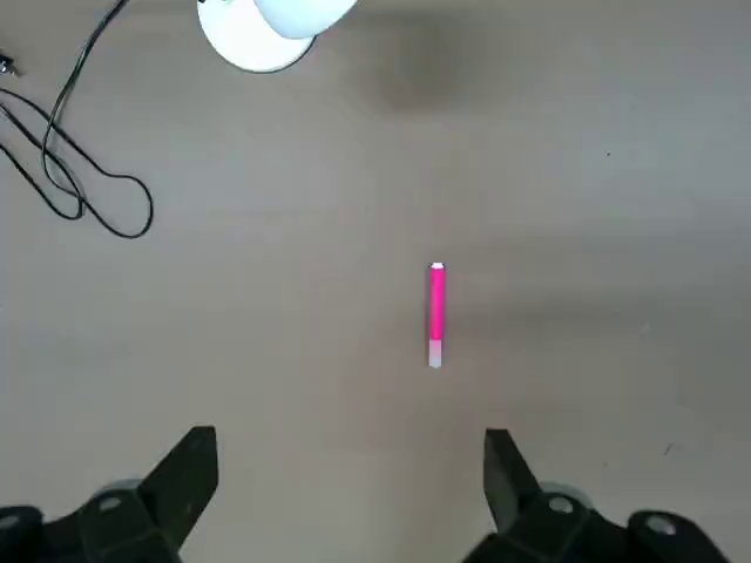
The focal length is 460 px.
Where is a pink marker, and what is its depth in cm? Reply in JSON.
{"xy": [437, 269], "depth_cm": 56.2}
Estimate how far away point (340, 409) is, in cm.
60.0
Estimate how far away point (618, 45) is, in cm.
52.2
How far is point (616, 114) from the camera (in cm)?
53.5
